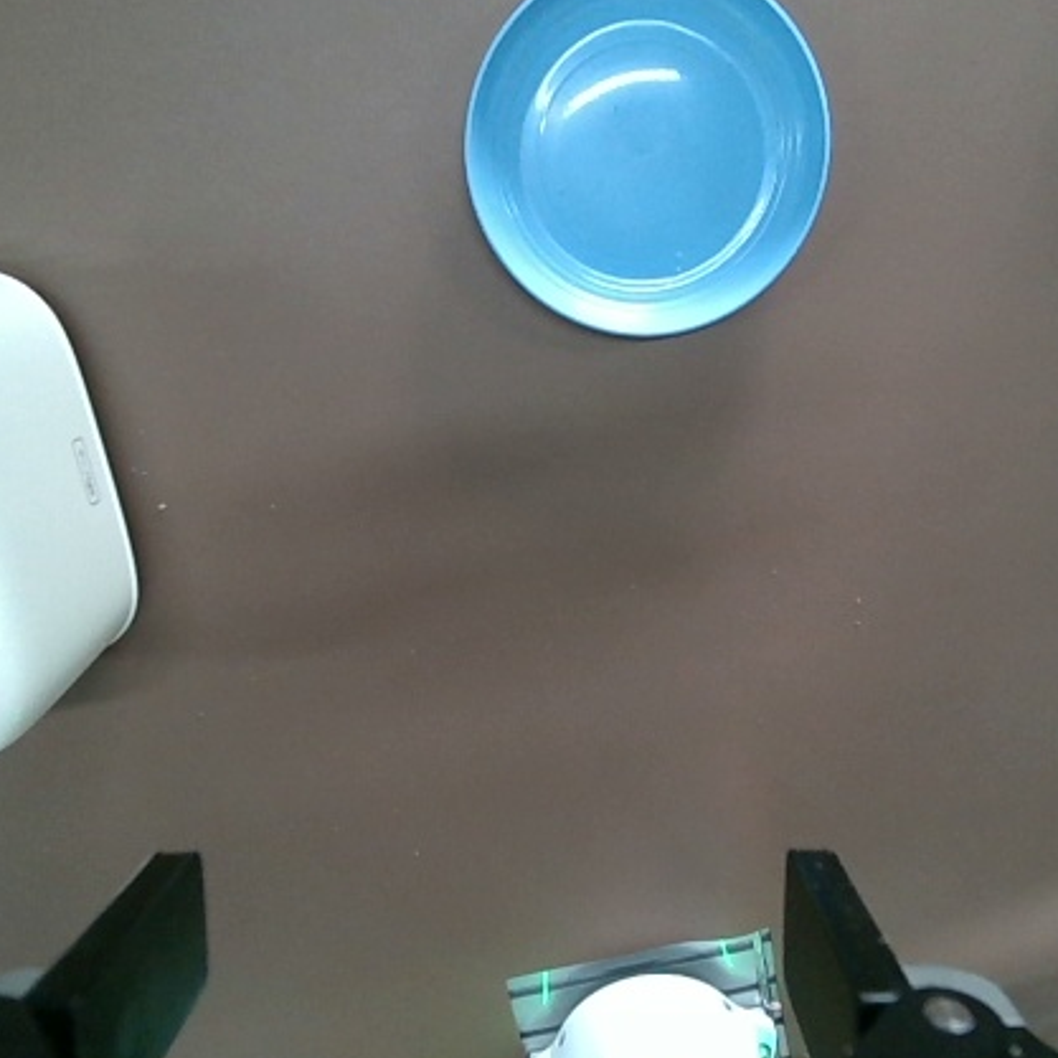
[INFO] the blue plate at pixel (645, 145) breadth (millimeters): 196
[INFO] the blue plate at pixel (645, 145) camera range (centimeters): 55
